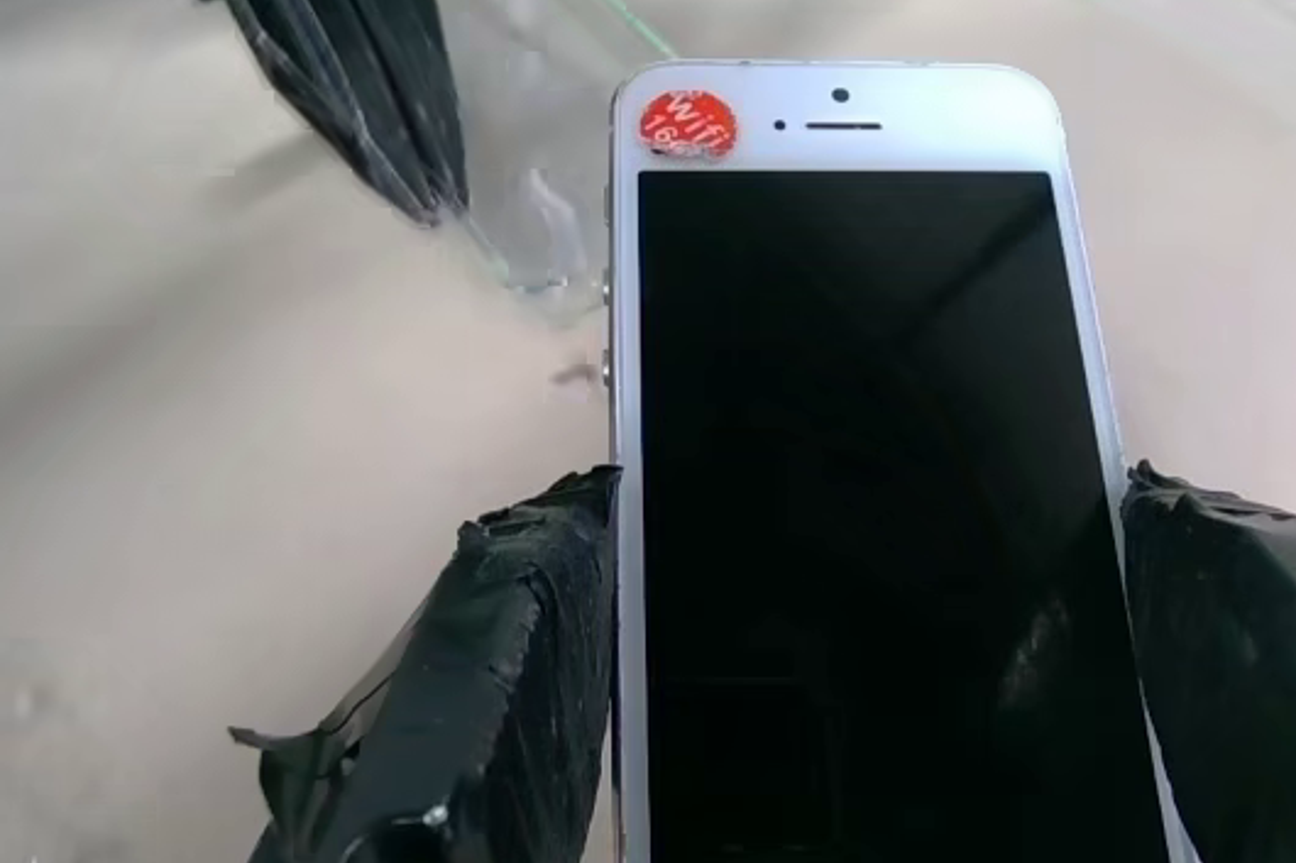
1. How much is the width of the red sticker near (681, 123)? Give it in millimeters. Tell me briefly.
The width of the red sticker near (681, 123) is 11 millimeters.
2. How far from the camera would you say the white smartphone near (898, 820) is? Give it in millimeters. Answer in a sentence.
Along the camera's viewing axis, the white smartphone near (898, 820) is 88 millimeters out.
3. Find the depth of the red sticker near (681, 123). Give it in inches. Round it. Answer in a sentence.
The z-distance from the camera to the red sticker near (681, 123) is 5 inches.
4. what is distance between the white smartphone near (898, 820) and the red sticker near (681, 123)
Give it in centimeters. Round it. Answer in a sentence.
In the real scene, the white smartphone near (898, 820) and the red sticker near (681, 123) are separated by 8 centimeters, point to point.
